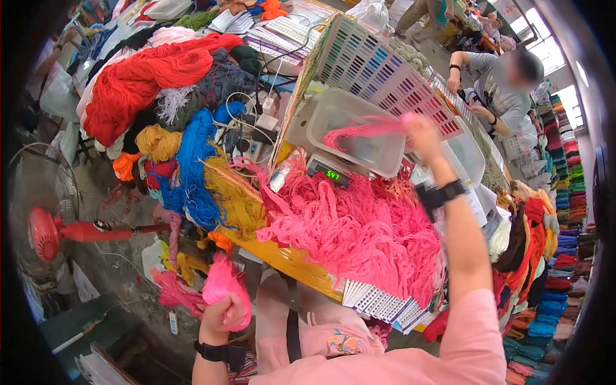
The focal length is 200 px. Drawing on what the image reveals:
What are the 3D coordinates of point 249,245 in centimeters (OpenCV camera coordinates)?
(-17.8, 15.8, 56.3)

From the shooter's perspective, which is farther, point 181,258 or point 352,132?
point 181,258

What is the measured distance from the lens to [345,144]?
0.59 meters

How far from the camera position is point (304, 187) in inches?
22.19

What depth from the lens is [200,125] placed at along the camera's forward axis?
1.519 feet

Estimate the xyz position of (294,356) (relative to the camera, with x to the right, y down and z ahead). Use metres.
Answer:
(-0.030, 0.342, 0.307)

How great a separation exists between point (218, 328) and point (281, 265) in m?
0.32

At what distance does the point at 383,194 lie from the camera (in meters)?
0.59

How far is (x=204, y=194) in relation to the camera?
496 mm

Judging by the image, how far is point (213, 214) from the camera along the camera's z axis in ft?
1.66

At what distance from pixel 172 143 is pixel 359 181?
0.55 meters

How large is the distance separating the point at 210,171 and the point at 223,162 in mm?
46

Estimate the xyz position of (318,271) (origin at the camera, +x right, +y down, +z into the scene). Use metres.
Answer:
(0.031, 0.255, 0.603)

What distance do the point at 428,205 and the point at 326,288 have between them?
45.7 cm

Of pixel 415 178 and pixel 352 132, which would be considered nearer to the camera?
pixel 352 132

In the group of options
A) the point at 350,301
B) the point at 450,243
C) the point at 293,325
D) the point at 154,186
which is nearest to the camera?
the point at 450,243

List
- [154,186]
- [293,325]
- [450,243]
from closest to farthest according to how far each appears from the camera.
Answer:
[450,243], [293,325], [154,186]

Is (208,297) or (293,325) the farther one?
(293,325)

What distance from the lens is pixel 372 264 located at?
21.93 inches

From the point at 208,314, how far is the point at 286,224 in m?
0.33

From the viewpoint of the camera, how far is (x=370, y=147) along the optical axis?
58.3cm

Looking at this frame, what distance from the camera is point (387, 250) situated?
1.832 ft

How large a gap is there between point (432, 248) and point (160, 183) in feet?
3.04
